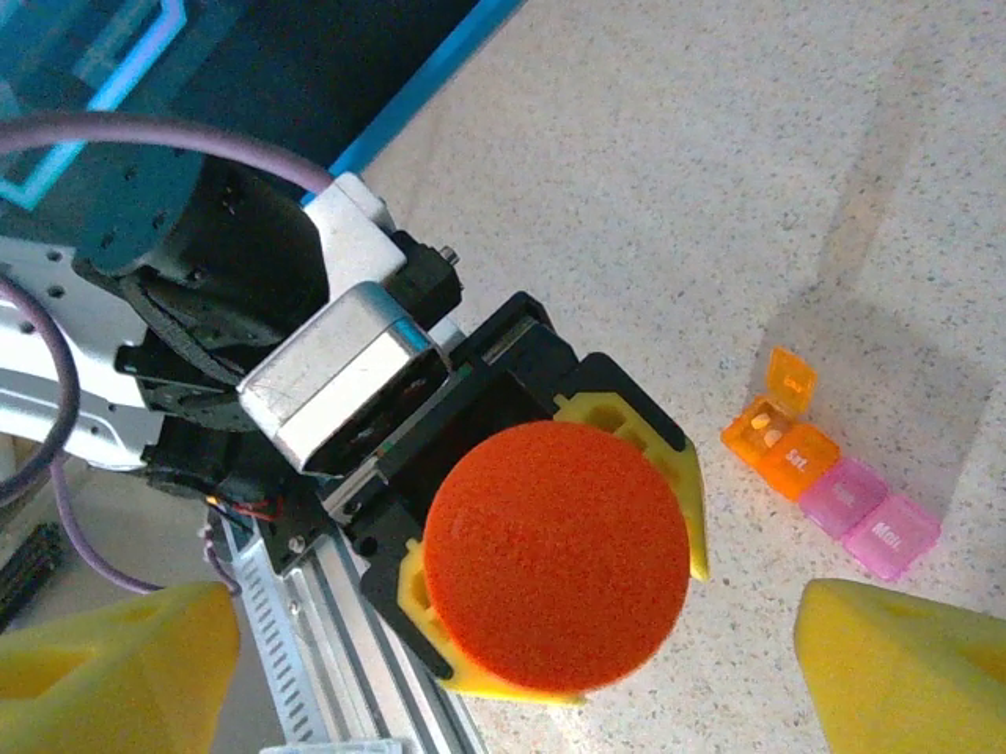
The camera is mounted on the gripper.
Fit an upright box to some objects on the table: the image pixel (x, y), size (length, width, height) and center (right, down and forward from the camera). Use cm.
orange pill box: [771, 435]; [5.8, 5.8, 5.0]; [16.1, 3.0, 34.5] cm

